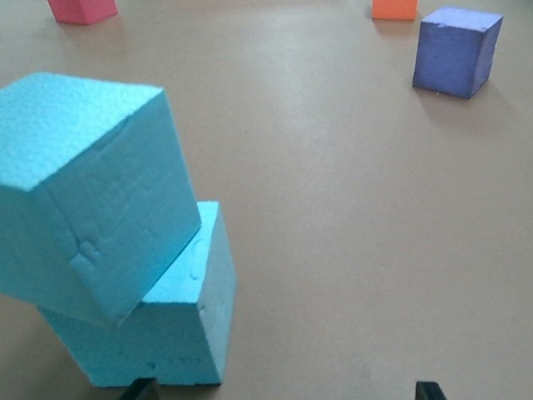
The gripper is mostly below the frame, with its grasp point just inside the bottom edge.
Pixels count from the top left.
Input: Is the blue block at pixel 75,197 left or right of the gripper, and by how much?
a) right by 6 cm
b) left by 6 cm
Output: b
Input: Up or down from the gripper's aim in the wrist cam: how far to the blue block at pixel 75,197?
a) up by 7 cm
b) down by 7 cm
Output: a
